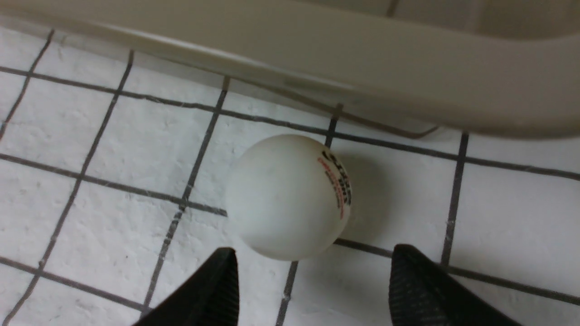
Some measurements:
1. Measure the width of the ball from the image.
about 1.5 inches
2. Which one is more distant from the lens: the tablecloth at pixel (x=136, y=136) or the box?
the tablecloth
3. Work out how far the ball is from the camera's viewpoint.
about 4.5 inches
